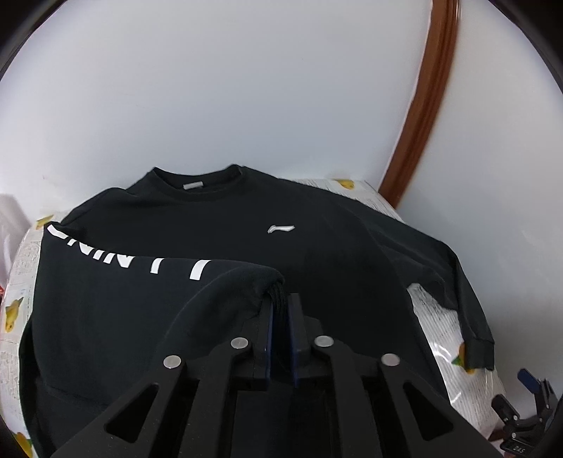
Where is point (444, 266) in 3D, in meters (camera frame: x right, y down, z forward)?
(0.329, 0.049, 0.336)

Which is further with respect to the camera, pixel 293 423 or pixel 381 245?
pixel 381 245

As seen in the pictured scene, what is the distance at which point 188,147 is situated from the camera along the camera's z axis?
0.361 metres

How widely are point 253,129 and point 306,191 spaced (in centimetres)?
16.3

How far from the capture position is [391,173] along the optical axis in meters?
0.560

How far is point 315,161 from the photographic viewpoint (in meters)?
0.488

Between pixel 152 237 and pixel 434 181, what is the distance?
650 mm

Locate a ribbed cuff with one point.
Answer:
(274,285)

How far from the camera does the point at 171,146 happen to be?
345 millimetres

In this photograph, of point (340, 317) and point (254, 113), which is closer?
point (340, 317)

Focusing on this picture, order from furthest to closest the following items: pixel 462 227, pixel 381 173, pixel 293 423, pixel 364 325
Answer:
pixel 381 173
pixel 462 227
pixel 364 325
pixel 293 423

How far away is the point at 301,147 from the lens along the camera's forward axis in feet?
1.467

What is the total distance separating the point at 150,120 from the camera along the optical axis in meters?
0.291

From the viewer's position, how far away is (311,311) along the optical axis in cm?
24.5

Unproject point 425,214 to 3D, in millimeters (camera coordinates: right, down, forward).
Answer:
(418, -81, 510)

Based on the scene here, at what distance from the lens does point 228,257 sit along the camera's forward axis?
28.3 cm

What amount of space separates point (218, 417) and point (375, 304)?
10.30 inches

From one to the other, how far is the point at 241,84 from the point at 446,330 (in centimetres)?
55.7
